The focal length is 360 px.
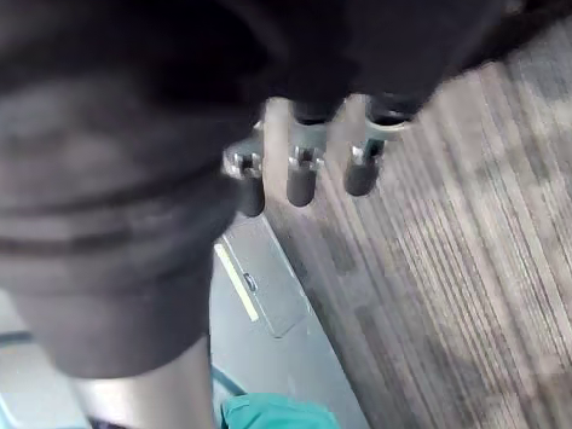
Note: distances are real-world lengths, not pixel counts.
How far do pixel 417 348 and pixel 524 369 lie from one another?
0.393 feet

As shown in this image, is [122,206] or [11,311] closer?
[122,206]

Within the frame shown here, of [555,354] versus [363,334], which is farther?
[363,334]

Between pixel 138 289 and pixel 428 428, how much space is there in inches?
22.88

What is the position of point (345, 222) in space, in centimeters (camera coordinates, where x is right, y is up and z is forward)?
(8.0, -1.2, 49.5)

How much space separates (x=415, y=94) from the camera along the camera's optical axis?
0.099 meters

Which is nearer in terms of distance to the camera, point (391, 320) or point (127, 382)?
point (127, 382)

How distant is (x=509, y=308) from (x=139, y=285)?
1.575ft

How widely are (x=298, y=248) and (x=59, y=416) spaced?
35.2 centimetres

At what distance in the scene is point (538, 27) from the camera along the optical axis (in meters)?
0.368

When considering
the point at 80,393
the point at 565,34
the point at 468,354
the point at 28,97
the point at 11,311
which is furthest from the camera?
the point at 468,354

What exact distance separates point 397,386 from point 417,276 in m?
0.171

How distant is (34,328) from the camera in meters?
0.053

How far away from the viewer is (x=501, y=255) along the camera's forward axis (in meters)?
0.420

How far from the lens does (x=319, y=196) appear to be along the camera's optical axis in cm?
50.4

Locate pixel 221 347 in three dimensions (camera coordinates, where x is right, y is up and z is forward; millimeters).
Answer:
(-69, -144, 387)

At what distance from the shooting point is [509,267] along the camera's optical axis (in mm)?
419

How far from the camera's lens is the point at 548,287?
0.406 metres

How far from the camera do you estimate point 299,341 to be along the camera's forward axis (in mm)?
495

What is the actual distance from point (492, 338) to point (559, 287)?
0.095 m

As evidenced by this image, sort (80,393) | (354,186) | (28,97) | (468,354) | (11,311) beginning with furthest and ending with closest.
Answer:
1. (468,354)
2. (11,311)
3. (354,186)
4. (80,393)
5. (28,97)

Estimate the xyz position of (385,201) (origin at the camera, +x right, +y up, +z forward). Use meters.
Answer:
(0.125, 0.016, 0.466)

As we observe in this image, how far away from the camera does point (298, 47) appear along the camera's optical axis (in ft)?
0.204
